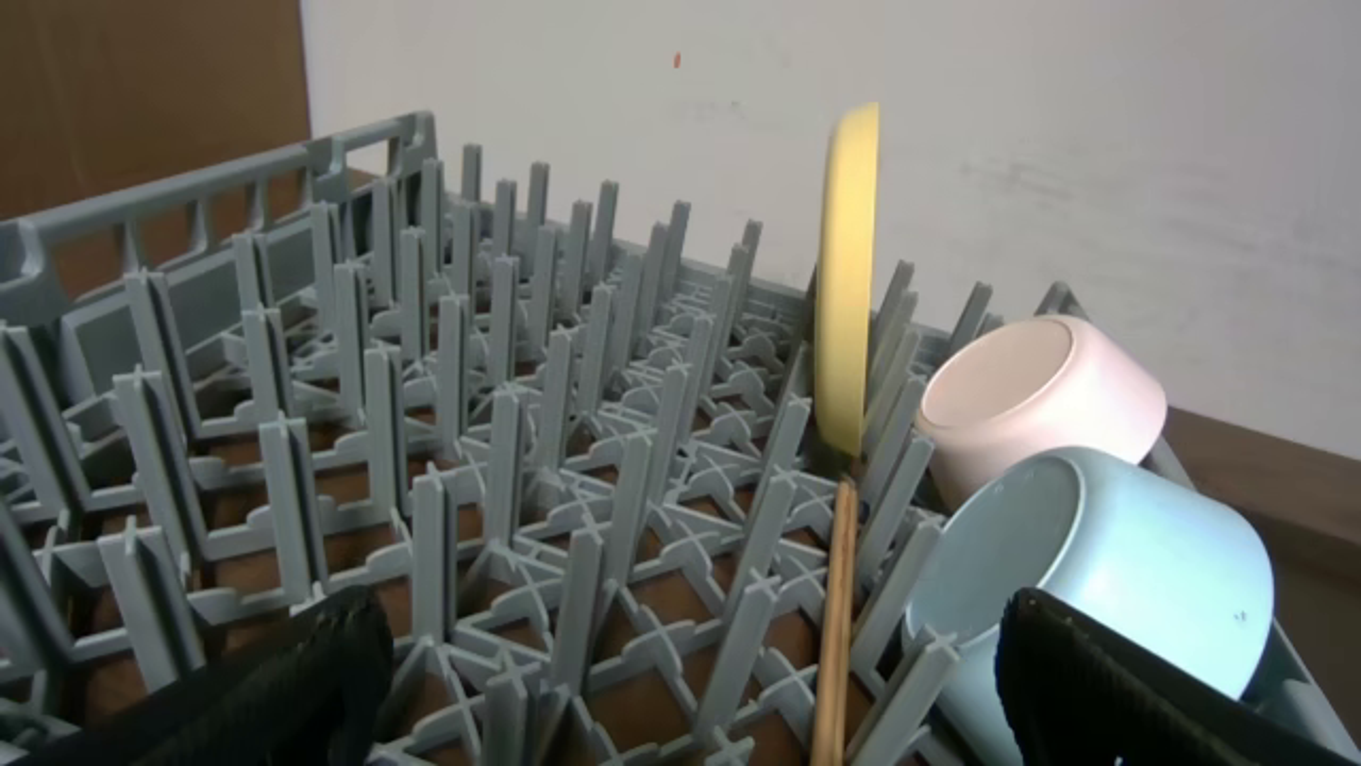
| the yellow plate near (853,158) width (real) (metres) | 0.02 |
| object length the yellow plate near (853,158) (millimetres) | 154 |
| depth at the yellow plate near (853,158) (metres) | 0.29 |
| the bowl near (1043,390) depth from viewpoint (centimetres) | 31 |
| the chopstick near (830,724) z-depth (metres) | 0.24 |
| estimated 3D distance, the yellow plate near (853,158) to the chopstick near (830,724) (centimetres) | 22 |
